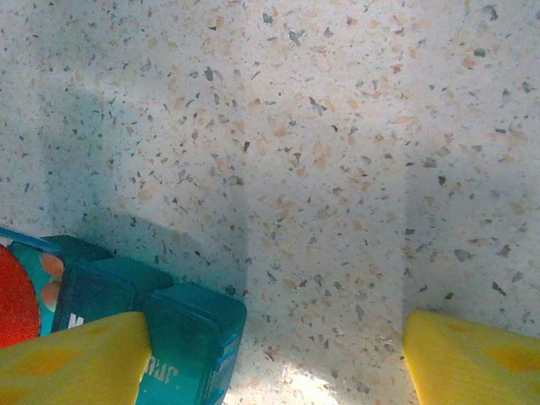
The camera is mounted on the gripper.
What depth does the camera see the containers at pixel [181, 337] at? Approximately 3.6in.
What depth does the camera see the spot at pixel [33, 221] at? Approximately 5.6in.
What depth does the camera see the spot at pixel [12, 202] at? Approximately 5.7in.
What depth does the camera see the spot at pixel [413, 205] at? Approximately 3.7in.
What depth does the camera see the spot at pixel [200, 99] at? Approximately 4.5in.
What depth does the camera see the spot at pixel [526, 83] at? Approximately 3.3in.
